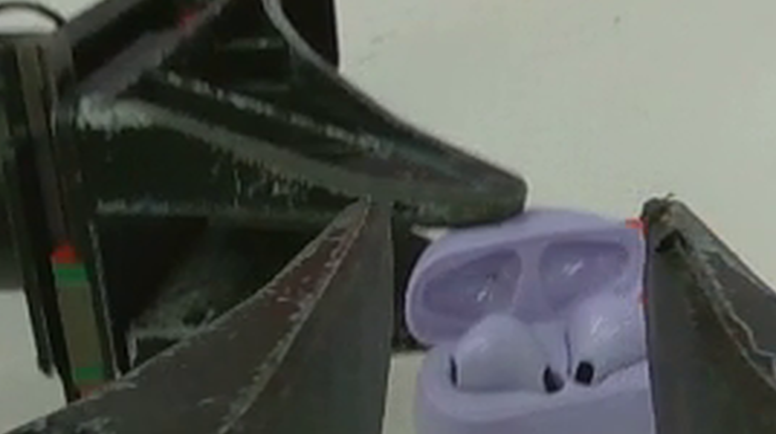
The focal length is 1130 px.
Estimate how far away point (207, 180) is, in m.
0.205
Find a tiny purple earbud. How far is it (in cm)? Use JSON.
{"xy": [496, 357], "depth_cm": 19.1}
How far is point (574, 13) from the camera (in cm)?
54.3
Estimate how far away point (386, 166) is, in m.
0.217
